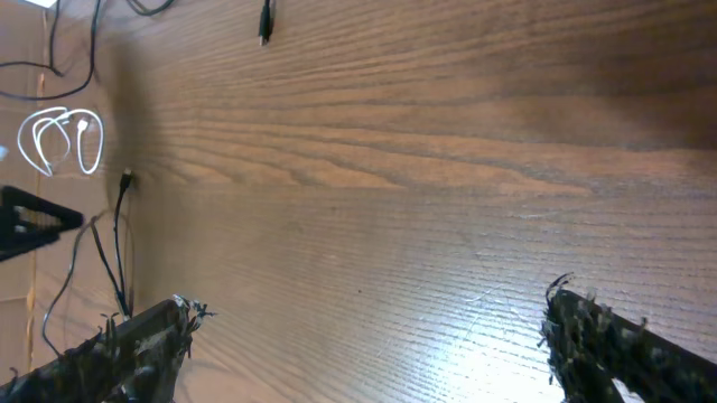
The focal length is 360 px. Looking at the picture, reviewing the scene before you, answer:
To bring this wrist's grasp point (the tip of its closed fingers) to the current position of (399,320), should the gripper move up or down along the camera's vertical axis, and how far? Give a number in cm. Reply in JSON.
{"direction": "down", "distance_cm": 4.4}

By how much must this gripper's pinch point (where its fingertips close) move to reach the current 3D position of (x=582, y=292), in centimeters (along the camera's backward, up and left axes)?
(-8.3, -1.1, -11.2)

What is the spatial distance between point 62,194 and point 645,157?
0.833 metres

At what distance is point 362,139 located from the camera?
25.8 centimetres

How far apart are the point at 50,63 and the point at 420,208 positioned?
85.9 centimetres

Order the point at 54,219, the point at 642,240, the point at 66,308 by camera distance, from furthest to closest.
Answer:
1. the point at 66,308
2. the point at 54,219
3. the point at 642,240

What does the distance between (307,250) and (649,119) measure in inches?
8.87

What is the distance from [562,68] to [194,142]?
0.349m

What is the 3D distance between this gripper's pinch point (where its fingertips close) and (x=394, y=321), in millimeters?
155

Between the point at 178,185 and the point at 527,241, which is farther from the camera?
the point at 178,185

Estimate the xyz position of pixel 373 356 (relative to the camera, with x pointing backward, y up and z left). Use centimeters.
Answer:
(-24.9, -10.8, -1.3)

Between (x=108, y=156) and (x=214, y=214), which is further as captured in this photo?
(x=108, y=156)

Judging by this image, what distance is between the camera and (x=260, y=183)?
0.324 m

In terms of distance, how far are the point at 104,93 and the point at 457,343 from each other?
607 mm

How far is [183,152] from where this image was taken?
405mm

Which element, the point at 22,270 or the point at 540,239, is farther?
the point at 22,270

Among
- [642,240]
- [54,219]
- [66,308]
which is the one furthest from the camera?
[66,308]

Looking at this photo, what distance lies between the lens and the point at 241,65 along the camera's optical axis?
0.344 m

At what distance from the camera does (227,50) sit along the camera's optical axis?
0.359m

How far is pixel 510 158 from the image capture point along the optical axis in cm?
19.9

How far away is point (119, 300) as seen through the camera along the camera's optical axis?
499mm

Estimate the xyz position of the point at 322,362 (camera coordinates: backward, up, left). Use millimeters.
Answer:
(-277, -124, 25)

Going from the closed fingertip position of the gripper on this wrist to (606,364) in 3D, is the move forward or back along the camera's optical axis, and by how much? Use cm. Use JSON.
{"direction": "back", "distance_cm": 2.4}

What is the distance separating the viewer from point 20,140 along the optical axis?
72.8 cm

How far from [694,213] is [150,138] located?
0.509 metres

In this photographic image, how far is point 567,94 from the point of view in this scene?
183mm

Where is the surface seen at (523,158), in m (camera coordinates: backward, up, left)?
(-0.194, 0.022, -0.090)
